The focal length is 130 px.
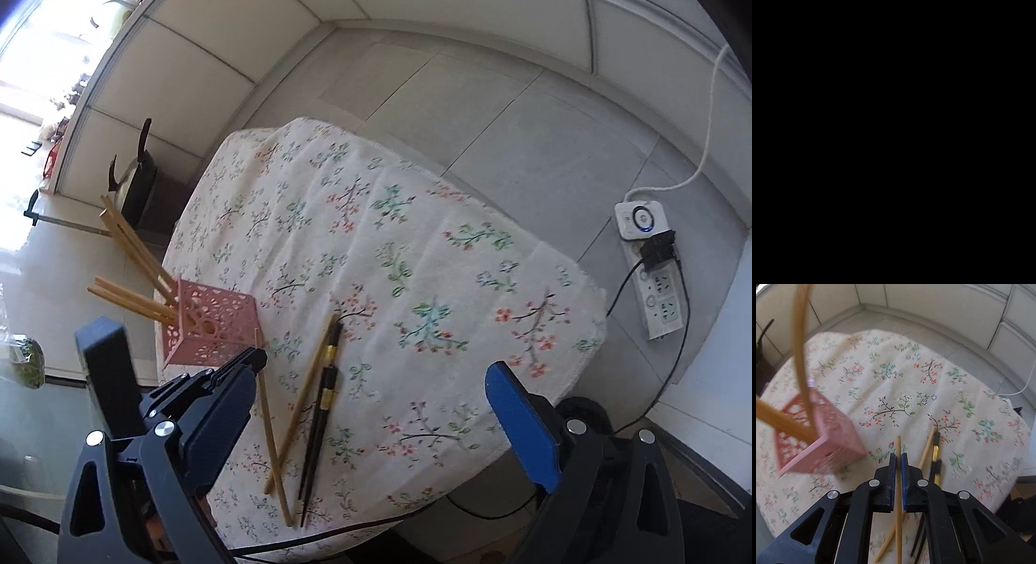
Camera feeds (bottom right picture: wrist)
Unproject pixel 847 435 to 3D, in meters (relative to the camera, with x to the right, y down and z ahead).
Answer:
(-0.056, 0.013, 0.146)

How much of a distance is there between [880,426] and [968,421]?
13.5 cm

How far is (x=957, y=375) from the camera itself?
210 mm

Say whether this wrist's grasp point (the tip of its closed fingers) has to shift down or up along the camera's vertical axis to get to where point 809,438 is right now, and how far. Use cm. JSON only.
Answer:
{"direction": "up", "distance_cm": 1.9}

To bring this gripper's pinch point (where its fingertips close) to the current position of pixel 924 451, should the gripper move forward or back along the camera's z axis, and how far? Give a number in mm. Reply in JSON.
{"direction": "forward", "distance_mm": 45}

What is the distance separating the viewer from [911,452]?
17.8 cm

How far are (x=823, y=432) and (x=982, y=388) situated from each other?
0.813 ft

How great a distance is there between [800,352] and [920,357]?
21.0cm

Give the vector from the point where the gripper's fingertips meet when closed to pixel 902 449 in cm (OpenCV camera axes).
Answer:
(0.6, -0.1, 5.0)

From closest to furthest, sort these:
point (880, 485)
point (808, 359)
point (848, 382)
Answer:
1. point (880, 485)
2. point (848, 382)
3. point (808, 359)

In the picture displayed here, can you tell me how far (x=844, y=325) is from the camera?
809 millimetres

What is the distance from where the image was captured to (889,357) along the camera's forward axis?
239 millimetres

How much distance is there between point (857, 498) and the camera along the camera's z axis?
64mm

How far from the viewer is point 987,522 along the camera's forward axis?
0.041 meters

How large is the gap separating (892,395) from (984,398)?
0.161 meters

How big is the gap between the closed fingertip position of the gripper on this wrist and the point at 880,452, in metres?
0.057

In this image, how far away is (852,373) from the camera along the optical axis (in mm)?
237

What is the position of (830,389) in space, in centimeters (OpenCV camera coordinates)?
(-12.9, -6.8, 23.2)

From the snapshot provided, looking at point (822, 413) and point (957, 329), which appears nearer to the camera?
point (822, 413)

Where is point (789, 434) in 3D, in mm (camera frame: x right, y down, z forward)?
(-119, 11, 113)

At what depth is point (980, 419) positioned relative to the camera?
18.1 centimetres

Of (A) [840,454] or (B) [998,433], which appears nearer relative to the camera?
(A) [840,454]

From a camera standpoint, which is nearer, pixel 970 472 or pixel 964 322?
pixel 970 472

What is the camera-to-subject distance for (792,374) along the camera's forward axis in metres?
0.265

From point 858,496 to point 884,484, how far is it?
2.1cm

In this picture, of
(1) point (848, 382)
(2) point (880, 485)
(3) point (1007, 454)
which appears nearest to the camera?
(2) point (880, 485)

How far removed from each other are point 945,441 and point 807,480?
0.765ft
